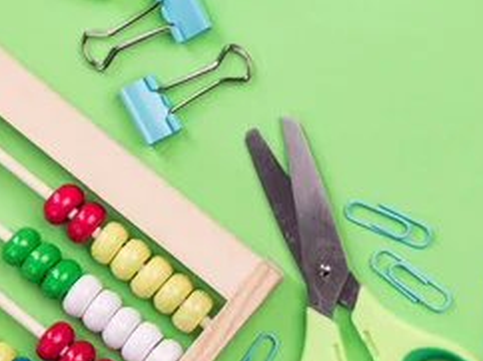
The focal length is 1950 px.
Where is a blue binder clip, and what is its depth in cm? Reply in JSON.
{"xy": [172, 12], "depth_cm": 60.2}
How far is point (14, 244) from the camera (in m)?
0.588
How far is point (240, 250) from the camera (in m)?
0.585
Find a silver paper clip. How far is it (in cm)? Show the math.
Location: (396, 216)
Endpoints: (344, 208), (432, 238)
Span in the image = sqrt((432 - 344)**2 + (238 - 208)**2) = 93 px
Real span ~ 2.9 cm
Depth = focal length * real span / span in the image = 1950 * 2.9 / 93 = 60.8 cm
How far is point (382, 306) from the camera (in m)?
0.597
